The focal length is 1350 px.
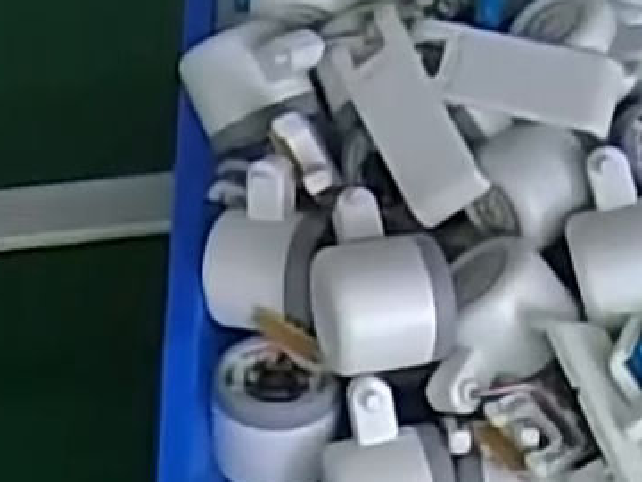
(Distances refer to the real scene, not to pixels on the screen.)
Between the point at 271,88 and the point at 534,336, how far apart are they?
0.606 feet

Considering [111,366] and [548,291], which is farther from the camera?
[111,366]

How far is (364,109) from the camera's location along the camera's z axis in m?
0.65

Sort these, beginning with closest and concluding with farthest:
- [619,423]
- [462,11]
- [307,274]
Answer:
[619,423], [307,274], [462,11]

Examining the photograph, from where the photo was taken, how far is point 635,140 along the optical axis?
2.085ft

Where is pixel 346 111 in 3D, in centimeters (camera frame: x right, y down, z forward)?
(1.3, -6.4, 67.0)

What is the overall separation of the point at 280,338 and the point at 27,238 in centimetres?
18.5

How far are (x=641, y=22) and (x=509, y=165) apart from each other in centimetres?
10.7

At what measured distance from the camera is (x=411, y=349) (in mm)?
585

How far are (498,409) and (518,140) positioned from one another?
12.9 cm

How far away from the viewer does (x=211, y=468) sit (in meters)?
0.62

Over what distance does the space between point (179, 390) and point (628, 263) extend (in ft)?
0.67

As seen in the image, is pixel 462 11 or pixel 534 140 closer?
pixel 534 140

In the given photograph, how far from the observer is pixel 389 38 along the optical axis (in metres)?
0.65

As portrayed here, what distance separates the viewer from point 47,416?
2.177 ft

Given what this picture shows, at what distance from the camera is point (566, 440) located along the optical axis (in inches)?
22.52

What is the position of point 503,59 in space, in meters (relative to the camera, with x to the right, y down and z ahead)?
(0.087, -0.087, 0.643)

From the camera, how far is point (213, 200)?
673mm

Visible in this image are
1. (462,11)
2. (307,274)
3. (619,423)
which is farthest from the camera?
(462,11)

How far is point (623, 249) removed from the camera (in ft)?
1.94

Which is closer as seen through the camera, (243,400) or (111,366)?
(243,400)

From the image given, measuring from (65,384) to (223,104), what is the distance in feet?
0.53

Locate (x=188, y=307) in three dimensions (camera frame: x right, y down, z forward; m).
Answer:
(-0.061, 0.031, 0.622)
